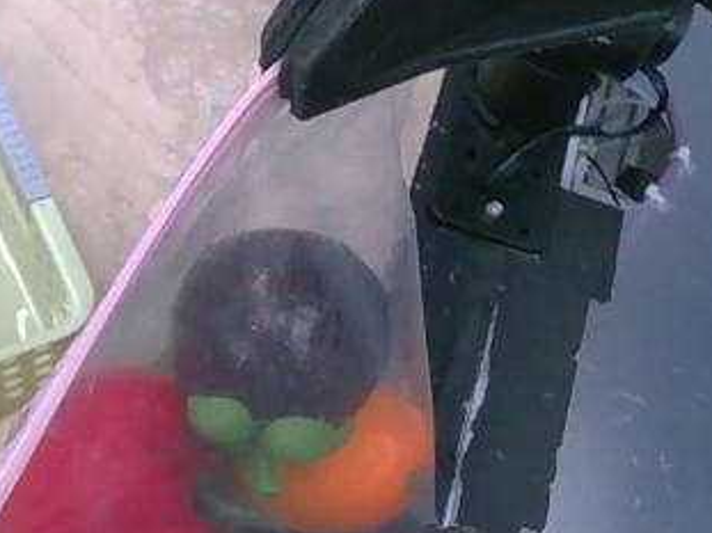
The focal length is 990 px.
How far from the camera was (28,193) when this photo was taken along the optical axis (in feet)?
1.387

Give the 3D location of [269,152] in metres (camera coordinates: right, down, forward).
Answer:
(-0.018, -0.023, 0.201)

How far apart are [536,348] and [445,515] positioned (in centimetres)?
11.2

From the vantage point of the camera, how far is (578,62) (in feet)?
1.741

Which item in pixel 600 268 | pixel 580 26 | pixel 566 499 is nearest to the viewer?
pixel 580 26

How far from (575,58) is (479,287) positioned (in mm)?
127

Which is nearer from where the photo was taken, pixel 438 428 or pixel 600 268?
pixel 438 428

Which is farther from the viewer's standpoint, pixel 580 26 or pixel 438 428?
pixel 438 428

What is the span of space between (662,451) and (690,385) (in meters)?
0.046

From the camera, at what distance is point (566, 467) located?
1.682 feet

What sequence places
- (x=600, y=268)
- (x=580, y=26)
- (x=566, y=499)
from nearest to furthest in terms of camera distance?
(x=580, y=26)
(x=566, y=499)
(x=600, y=268)

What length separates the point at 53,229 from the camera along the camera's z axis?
420mm

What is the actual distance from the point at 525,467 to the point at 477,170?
177 millimetres

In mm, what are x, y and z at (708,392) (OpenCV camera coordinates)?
(193, 71, 556)

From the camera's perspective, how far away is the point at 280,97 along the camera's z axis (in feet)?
0.580

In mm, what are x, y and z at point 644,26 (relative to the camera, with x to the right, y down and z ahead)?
(53, -44, 193)

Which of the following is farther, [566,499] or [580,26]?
[566,499]

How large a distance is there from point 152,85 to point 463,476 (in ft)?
0.924

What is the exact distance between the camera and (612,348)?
553 mm

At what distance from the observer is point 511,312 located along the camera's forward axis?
0.550 m

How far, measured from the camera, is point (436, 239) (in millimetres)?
562

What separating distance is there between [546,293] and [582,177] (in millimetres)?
85

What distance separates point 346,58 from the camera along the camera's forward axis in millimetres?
170
